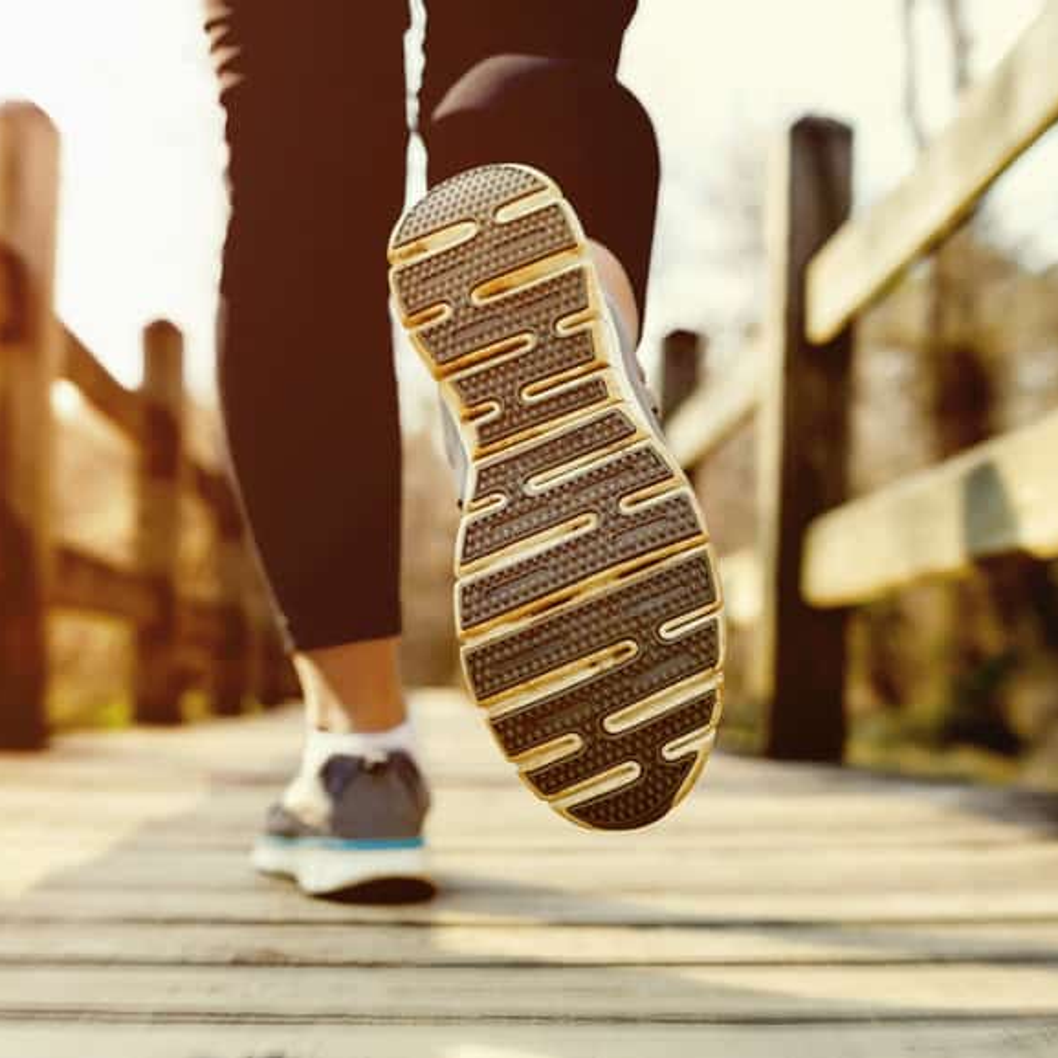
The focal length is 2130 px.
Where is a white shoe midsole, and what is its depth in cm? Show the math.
Pixel: (338, 862)
Edge pixels: (250, 860), (426, 864)
Size in pixels = √((426 − 250)² + (864 − 860)²) = 176 px
True size ≈ 8.8 cm
Distance = focal length × true size / size in pixels = 2130 × 8.8 / 176 = 106.5 cm
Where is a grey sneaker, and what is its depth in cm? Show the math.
Pixel: (560, 506)
Edge pixels: (477, 171), (642, 826)
Size in pixels = √((642 − 477)² + (826 − 171)²) = 675 px
True size ≈ 28.1 cm
Distance = focal length × true size / size in pixels = 2130 × 28.1 / 675 = 88.7 cm
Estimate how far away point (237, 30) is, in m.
1.06
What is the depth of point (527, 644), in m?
0.88
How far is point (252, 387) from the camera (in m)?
1.06
